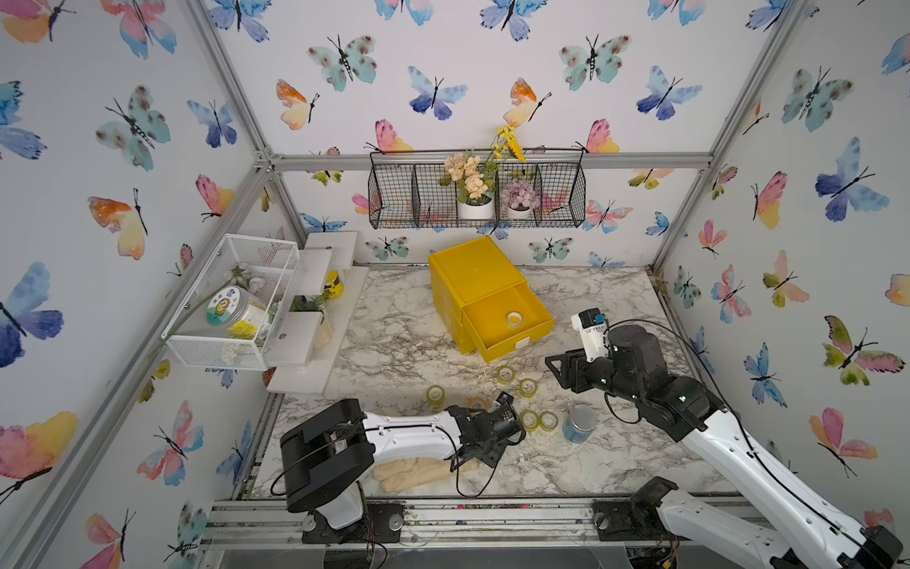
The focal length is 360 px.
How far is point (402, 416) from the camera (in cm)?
90.8
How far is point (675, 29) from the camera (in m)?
0.75
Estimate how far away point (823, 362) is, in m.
0.67
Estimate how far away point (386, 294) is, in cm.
116.5
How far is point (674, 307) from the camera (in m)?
1.19
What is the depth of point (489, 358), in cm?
84.6
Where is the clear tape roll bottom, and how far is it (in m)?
(514, 318), 0.900 m
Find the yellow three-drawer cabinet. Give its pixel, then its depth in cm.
(485, 302), 85.5 cm
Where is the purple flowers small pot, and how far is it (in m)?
(518, 197), 0.892 m
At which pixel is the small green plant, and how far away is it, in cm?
(304, 303), 98.6 cm
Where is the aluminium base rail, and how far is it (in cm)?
(259, 522), 76.6 cm
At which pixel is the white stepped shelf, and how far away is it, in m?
(309, 342), 0.855 m
